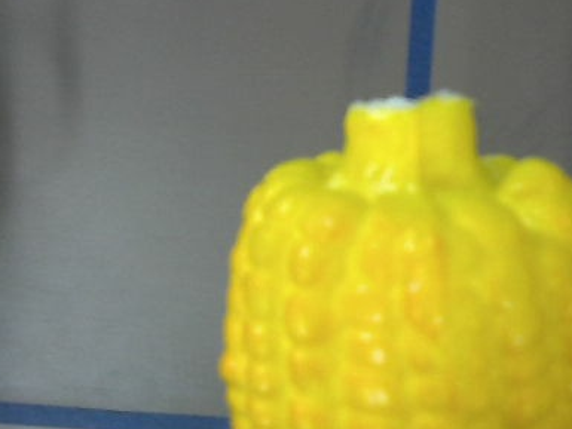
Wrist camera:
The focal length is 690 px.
(1) How far is the point at <21, 57> away from the point at <437, 370> (inches)? A rough figure will do. Leave out the unit.
Solution: 10
(2) Figure out the depth difference between the point at <86, 82> and the closer point at <476, 417>
Answer in inches. A rough figure will do. Leave out the unit.
Solution: 7
(3) How far is the point at <86, 82> from the point at <522, 34> (inches)? A rough figure will do. Leave out the unit.
Solution: 7
(4) Could you estimate how far the point at <437, 370> is from the camera (inches)? A rough figure will do. Leave out the unit.
Solution: 4
(5) Where along the depth axis is the point at <522, 34>, counting from the camera (inches)? A rough figure will do. Leave out the unit.
Solution: 10
(6) Where along the depth axis is the point at <182, 282>, counting from the camera (inches)? A rough figure will do. Leave out the unit.
Solution: 12
